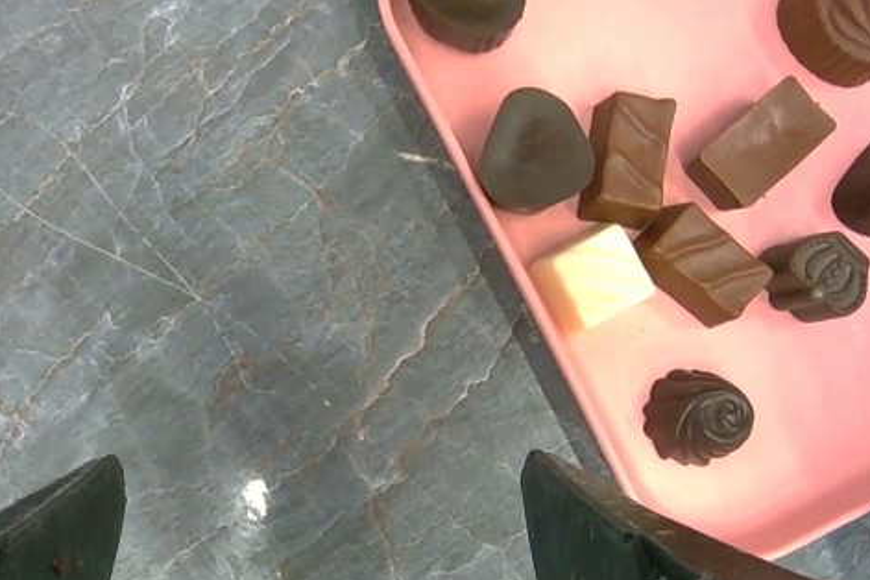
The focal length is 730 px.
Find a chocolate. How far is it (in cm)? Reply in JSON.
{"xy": [785, 126], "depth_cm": 20.4}
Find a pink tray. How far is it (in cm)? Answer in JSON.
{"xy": [678, 24], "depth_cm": 21.8}
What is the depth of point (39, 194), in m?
0.223
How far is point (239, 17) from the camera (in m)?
0.223
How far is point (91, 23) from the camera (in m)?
0.223
